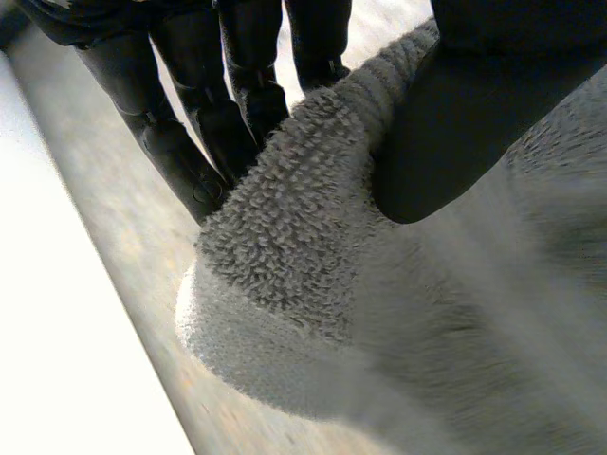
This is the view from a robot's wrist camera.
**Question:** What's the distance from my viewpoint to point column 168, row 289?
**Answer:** ~21.8 inches.

